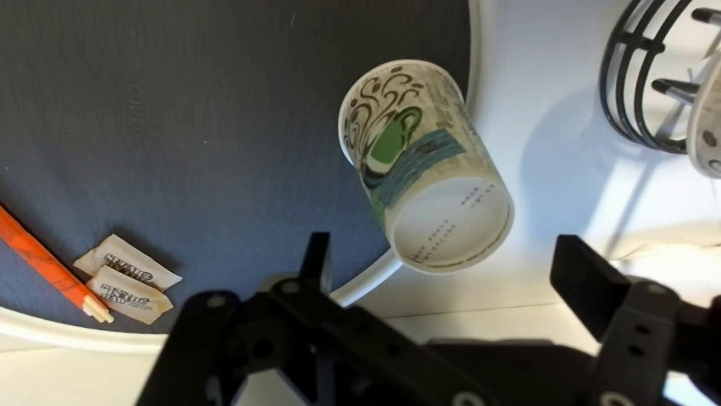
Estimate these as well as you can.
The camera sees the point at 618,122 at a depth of 33.1 cm.
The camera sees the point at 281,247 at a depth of 33.1 cm.
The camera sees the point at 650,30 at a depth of 27.7 cm.
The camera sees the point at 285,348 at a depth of 11.6 cm.
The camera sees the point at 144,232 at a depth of 30.2 cm.
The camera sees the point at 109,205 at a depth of 28.6 cm.
